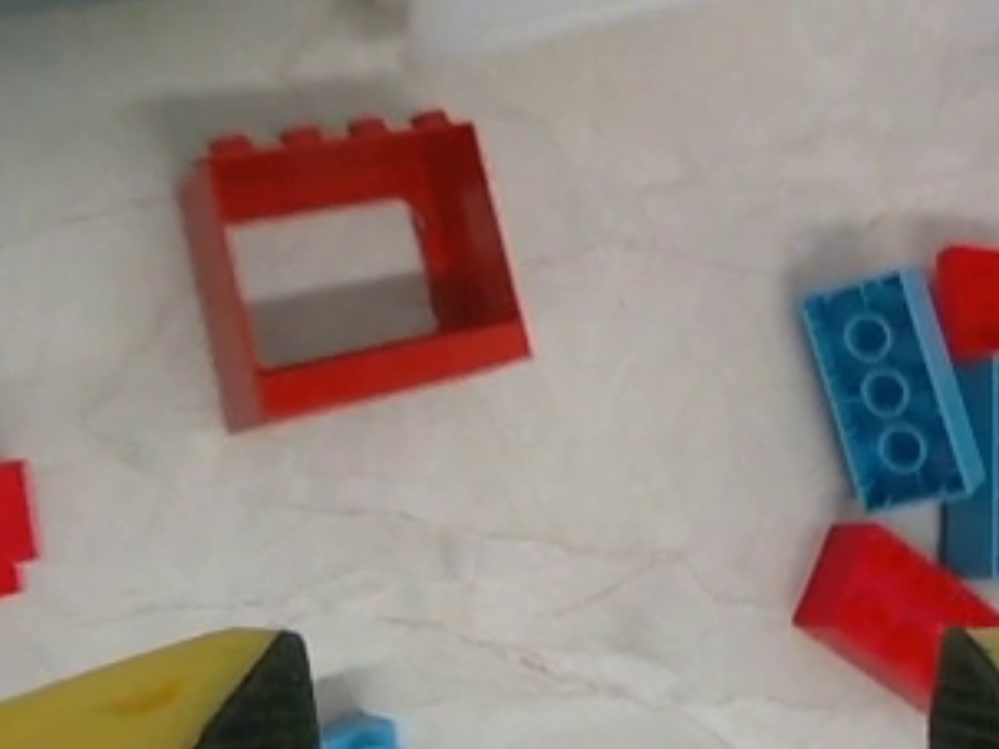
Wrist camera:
### Horizontal centring check: should the blue lego @ 908,443 move left or right, with the camera held still?
Left

### Considering only width, is the blue lego @ 908,443 narrow enough to pass between fingers opened to 0.7 inches?
No

